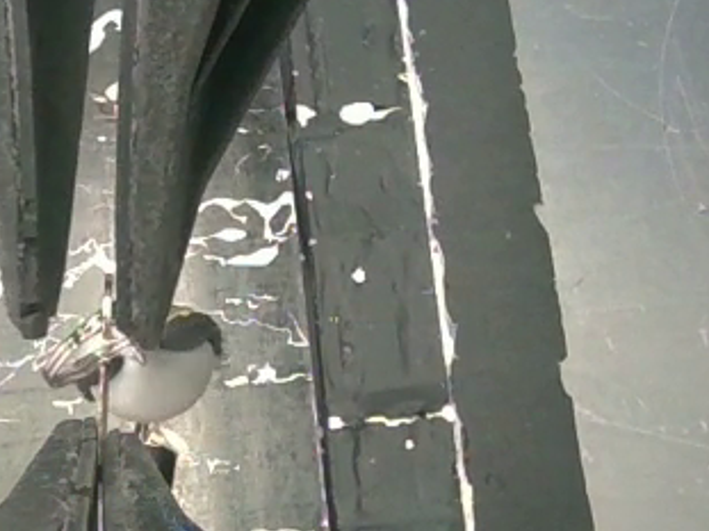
Quick sanity check: the spot at pixel (315, 368) more than 1000 millimetres out from the camera?
Options: Yes | No
=> No
Quick sanity check: the spot at pixel (555, 365) more than 700 millimetres out from the camera?
Options: Yes | No
=> No
Quick sanity check: the spot at pixel (555, 37) more than 390 millimetres out from the camera?
Options: Yes | No
=> Yes
